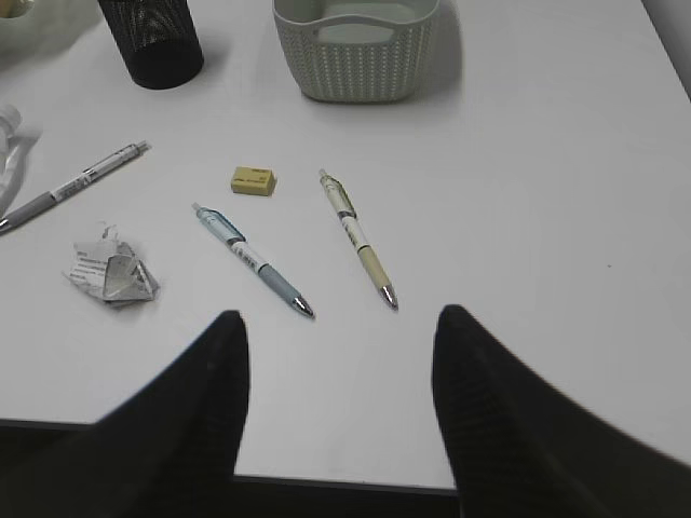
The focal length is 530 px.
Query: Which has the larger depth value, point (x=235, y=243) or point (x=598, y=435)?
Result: point (x=235, y=243)
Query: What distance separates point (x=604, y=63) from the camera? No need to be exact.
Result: 534 millimetres
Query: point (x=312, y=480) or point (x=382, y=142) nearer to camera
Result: point (x=312, y=480)
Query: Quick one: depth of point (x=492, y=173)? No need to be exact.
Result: 450 millimetres
